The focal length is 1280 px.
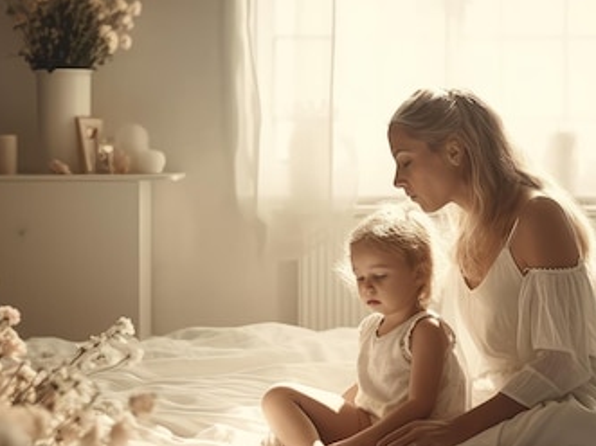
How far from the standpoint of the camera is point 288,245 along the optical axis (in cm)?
444

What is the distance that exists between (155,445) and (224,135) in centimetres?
248

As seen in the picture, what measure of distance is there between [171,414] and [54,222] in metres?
1.81

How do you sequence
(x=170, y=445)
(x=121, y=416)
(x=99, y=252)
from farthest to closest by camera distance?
(x=99, y=252) > (x=170, y=445) > (x=121, y=416)

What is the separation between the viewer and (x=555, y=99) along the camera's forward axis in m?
4.53

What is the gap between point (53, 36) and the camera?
427 centimetres

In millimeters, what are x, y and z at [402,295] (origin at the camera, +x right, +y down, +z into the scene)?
(200, 140, 2454)

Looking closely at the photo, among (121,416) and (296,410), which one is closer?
(121,416)

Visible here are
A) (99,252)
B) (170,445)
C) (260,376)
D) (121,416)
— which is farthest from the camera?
(99,252)

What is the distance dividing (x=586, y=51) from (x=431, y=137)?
221 centimetres

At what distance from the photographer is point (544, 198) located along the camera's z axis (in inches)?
95.3

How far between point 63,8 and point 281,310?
1328 millimetres

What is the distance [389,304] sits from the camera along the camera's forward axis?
8.06 feet

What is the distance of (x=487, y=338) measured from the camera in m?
2.51

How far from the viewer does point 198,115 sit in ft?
15.2

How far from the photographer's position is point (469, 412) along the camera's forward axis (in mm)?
2241

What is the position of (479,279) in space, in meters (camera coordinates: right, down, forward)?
(0.36, 0.11, 2.56)

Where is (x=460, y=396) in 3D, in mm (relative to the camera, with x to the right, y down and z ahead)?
(298, 320, 2352)

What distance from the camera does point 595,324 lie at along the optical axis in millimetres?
2371

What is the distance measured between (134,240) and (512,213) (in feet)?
6.44

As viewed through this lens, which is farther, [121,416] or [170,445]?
[170,445]

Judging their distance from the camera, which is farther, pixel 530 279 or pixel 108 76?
pixel 108 76

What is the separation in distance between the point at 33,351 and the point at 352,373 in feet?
2.53
